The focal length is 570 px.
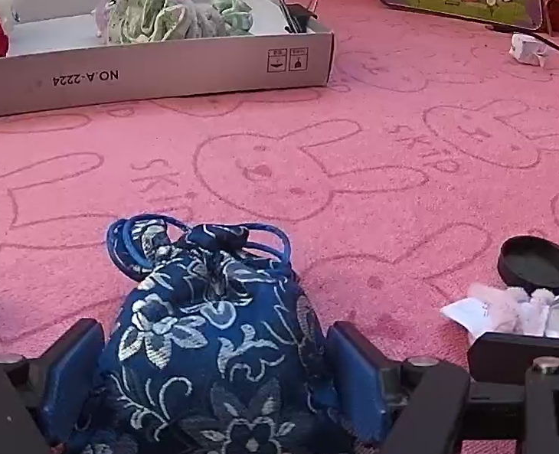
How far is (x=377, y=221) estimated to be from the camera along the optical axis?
0.235 m

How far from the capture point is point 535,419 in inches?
3.18

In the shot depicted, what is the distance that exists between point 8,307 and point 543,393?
0.528 ft

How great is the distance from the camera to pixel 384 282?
0.204 metres

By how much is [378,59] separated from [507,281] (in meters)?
0.250

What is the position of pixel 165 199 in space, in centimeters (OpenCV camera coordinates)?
(-4.7, -1.1, 23.5)

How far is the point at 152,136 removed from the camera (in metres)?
0.281

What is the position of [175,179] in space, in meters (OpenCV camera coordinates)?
(-0.045, -0.021, 0.248)

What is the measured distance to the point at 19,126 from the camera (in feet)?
0.927

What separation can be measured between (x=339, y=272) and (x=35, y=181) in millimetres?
140

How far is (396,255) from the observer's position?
218 millimetres

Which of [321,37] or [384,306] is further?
[321,37]

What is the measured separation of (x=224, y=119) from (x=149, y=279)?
178mm

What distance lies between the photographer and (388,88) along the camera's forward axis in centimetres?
36.1

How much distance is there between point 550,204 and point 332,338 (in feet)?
0.566

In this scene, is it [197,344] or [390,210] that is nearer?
[197,344]

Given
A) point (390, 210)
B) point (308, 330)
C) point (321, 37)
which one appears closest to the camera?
point (308, 330)

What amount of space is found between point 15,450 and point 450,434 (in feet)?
0.202

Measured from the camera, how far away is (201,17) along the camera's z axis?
1.118 ft

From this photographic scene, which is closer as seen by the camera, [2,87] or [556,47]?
[2,87]

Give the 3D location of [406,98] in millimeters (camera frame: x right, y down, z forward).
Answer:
(81, -80, 349)

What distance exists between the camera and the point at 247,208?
0.767 ft

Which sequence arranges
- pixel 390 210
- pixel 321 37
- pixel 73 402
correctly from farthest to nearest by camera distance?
pixel 321 37
pixel 390 210
pixel 73 402
